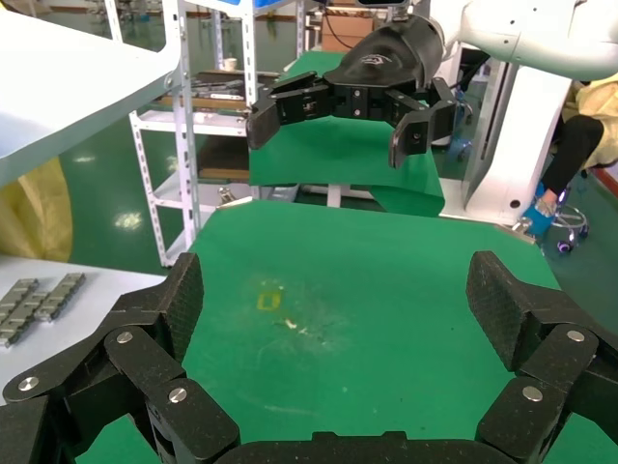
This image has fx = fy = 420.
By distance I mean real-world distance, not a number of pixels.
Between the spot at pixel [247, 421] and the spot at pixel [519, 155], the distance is 161.4 centimeters.
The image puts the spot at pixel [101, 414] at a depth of 10.0 centimeters.
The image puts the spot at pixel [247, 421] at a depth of 43.2 centimeters.
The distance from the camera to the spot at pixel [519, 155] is 167.5 centimeters.
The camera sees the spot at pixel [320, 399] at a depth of 46.0 centimeters.
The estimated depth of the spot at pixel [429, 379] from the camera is 49.2 centimeters.
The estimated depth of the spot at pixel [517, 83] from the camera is 155.4 centimeters.
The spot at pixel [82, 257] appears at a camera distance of 177.8 centimeters.
